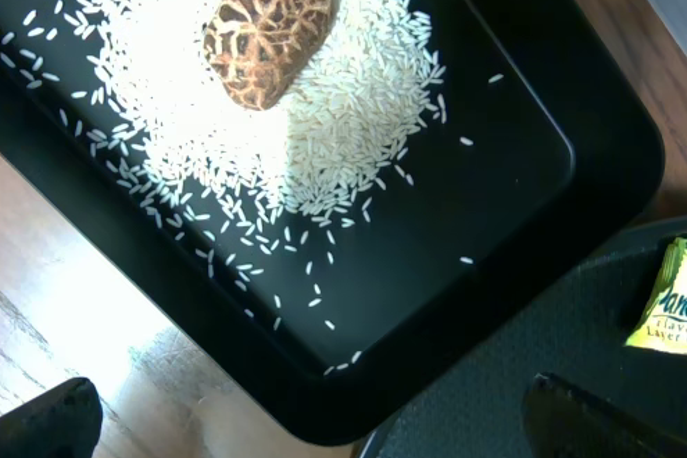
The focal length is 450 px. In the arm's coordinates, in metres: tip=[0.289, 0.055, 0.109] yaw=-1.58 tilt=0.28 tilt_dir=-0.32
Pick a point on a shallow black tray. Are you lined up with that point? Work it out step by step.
Shallow black tray: at (521, 199)
Spot straight below the gripper: (288, 265)
Error right in the image ≈ 0.109 m
Error up in the image ≈ 0.031 m
Image right, in the arm's axes = (cos(yaw), sin(yaw)) = (cos(-1.58), sin(-1.58)) = (-0.009, -1.000)
Image up, in the arm's axes = (-sin(yaw), cos(yaw)) = (1.000, -0.009)
Move = error right × image right + error up × image up = 0.109 × (-0.009, -1.000) + 0.031 × (1.000, -0.009) = (0.030, -0.109) m
Target = tip + move = (0.289, 0.055) + (0.030, -0.109) = (0.319, -0.054) m
Length of the move = √(0.030² + (-0.109)²) = 0.113 m
Lined up (within 0.02 m)? 0.113 ≥ 0.02, so no
